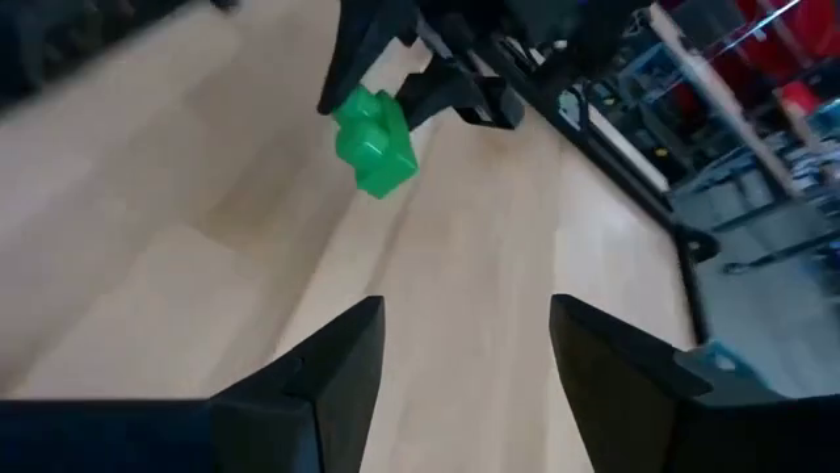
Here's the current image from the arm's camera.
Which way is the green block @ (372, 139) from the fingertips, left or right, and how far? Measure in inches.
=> Measured sideways from the fingers, the position of the green block @ (372, 139) is 1.5 inches to the left.
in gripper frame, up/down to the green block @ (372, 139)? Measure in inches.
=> Seen from the wrist camera, the green block @ (372, 139) sits off the gripper axis vertically, at 1.0 inches up.
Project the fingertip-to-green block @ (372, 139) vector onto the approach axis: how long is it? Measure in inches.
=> The gripper's remaining advance to be level with the green block @ (372, 139) is 5.3 inches.
